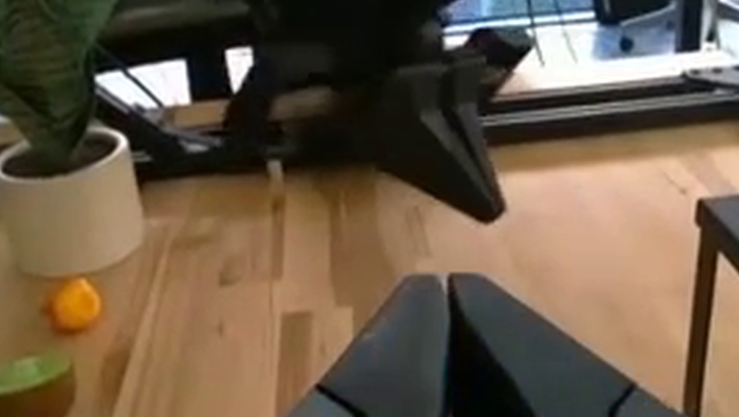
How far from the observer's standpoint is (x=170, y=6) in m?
1.045

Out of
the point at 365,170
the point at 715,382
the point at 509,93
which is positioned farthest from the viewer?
the point at 509,93

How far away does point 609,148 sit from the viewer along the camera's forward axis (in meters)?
0.744

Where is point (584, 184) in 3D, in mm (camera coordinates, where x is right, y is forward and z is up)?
(165, 690, 19)

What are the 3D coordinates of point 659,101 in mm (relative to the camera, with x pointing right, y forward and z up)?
(255, 785, 94)

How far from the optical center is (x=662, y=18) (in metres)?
3.396

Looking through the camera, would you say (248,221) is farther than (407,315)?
Yes

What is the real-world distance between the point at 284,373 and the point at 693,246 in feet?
0.927

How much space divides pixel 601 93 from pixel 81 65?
46.2 cm

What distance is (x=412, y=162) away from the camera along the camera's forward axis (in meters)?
0.427

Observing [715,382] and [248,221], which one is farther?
[248,221]

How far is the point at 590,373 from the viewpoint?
0.257ft

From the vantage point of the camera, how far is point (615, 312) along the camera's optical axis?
536 millimetres

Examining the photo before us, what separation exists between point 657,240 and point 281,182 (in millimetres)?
298

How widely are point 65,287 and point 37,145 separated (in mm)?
113

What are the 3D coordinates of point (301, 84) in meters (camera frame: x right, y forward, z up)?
(-0.029, 0.385, 0.053)

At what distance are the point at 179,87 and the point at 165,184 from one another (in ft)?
1.103

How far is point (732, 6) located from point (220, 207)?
127.75 inches

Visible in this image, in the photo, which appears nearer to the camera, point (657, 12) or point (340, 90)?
point (340, 90)

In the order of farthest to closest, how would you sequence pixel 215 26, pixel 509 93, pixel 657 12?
pixel 657 12 > pixel 215 26 > pixel 509 93

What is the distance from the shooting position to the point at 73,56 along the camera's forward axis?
0.580m

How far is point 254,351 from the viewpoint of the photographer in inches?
21.00

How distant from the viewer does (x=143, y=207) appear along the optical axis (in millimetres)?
723
